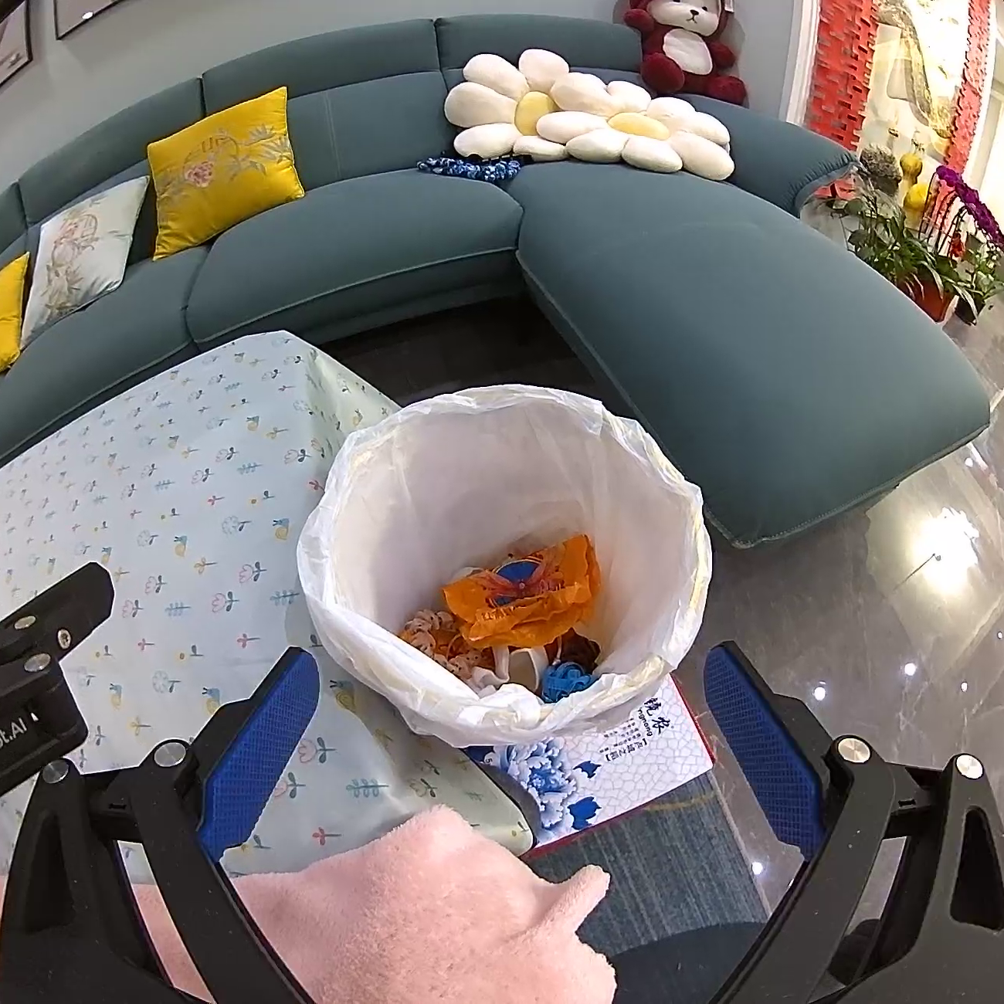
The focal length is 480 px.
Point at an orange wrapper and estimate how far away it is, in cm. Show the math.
Position in the image: (520, 605)
Endpoints: (460, 626), (599, 576)
Size in the image = sqrt((599 - 460)^2 + (626 - 576)^2) = 148 px
Real size: about 13.1 cm
Depth = focal length * real size / size in the image = 480 * 13.1 / 148 = 42.5 cm
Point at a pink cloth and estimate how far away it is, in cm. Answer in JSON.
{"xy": [422, 914], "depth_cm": 14.7}
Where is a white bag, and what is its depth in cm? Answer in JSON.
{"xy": [464, 479], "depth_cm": 40.8}
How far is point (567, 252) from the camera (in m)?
0.709
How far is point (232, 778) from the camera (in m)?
0.067
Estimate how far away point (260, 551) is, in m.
0.314
